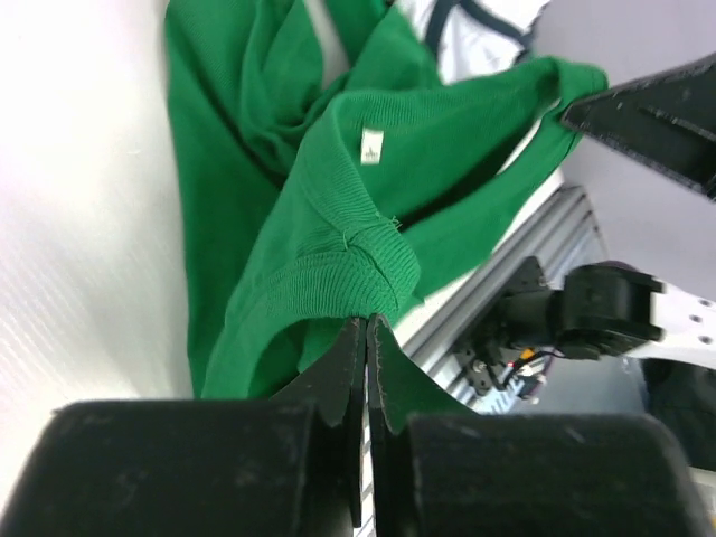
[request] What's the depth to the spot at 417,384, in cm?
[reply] Somewhere near 8.8cm.
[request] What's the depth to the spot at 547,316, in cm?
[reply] Somewhere near 44.5cm.
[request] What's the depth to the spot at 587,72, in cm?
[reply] Somewhere near 23.2cm.
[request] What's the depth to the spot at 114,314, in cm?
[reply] Somewhere near 25.5cm.
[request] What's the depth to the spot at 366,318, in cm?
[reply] Somewhere near 14.2cm.
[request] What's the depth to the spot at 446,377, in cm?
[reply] Somewhere near 44.1cm.
